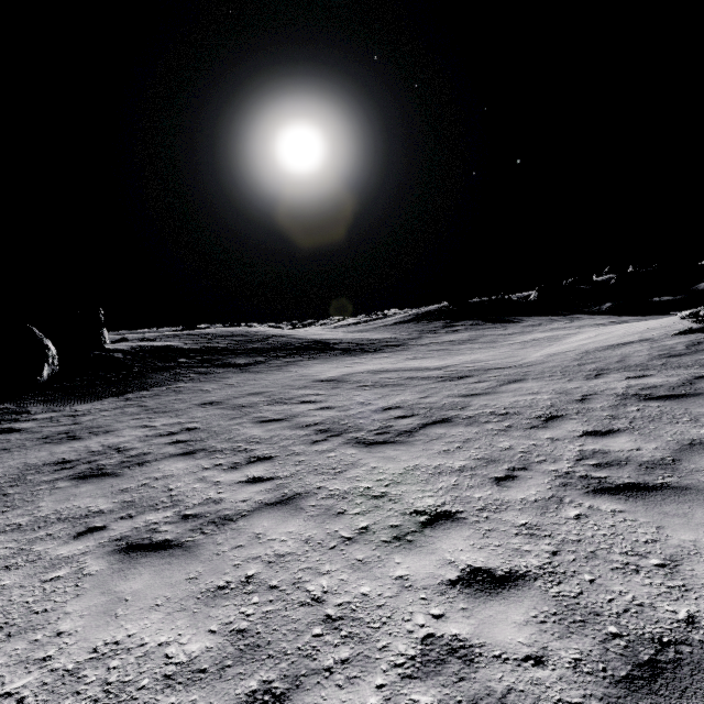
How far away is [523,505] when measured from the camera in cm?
413

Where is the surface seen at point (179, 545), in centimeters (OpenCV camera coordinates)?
(-210, 236, 430)

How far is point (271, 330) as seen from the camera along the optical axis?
118ft

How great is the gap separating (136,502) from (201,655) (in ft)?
12.8

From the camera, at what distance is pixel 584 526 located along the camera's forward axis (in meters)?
3.60

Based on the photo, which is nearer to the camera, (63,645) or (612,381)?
(63,645)

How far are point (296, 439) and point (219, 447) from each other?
184 centimetres

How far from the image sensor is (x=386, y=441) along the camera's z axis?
23.6 ft

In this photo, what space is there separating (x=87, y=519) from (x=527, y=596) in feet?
19.8

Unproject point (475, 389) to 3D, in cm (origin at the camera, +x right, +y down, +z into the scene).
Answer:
(372, 114, 1059)

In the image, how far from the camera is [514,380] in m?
11.0

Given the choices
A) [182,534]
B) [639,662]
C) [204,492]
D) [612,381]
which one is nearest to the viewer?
[639,662]

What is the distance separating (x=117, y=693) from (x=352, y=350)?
68.9ft

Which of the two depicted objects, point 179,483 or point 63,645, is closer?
point 63,645

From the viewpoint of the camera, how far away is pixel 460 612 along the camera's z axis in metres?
2.76

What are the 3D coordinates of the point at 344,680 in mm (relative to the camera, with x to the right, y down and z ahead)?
(-48, 2184, 2342)

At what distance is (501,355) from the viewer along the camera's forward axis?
1617cm

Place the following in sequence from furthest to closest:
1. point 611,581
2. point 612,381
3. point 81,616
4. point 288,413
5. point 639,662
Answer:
1. point 288,413
2. point 612,381
3. point 81,616
4. point 611,581
5. point 639,662

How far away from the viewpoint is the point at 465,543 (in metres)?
3.58

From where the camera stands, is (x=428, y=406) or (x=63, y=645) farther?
(x=428, y=406)

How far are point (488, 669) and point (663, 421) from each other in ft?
18.6

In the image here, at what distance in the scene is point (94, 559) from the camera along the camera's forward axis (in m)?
4.23

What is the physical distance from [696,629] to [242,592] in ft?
11.5
